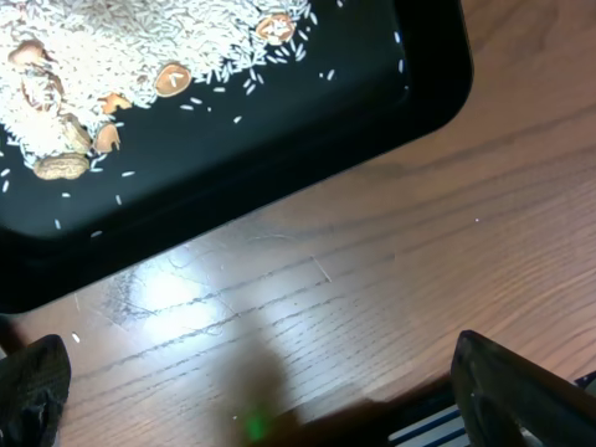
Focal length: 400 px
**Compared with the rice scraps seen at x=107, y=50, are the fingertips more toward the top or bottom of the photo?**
bottom

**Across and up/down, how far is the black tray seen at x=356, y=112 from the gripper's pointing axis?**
right: 5.9 centimeters, then up: 3.3 centimeters

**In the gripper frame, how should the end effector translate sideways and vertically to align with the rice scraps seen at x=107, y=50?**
left: 7.2 centimeters, then up: 6.6 centimeters

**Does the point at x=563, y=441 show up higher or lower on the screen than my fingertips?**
lower

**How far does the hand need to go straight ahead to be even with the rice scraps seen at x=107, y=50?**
14.3 centimeters

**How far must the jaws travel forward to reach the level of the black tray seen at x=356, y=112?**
16.3 centimeters

